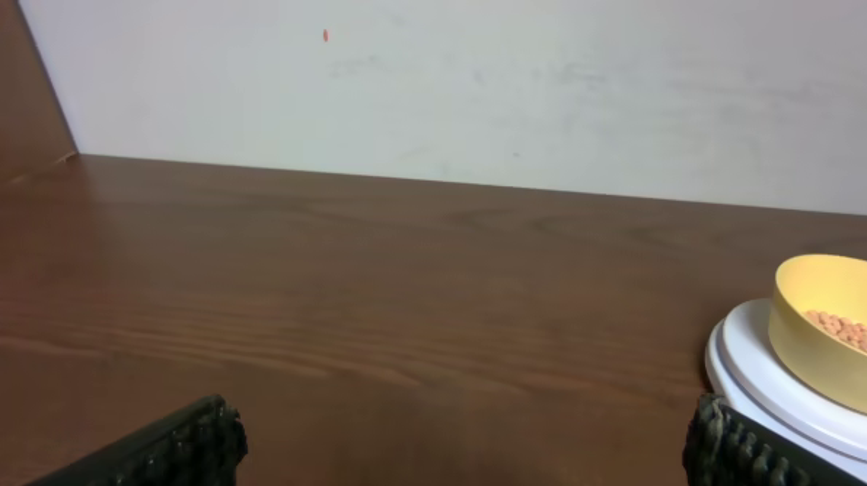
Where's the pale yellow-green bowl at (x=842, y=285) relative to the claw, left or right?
right
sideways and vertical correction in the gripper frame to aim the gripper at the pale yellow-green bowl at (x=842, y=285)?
10.2 inches right; 3.4 inches down
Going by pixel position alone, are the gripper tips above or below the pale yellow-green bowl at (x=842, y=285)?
below
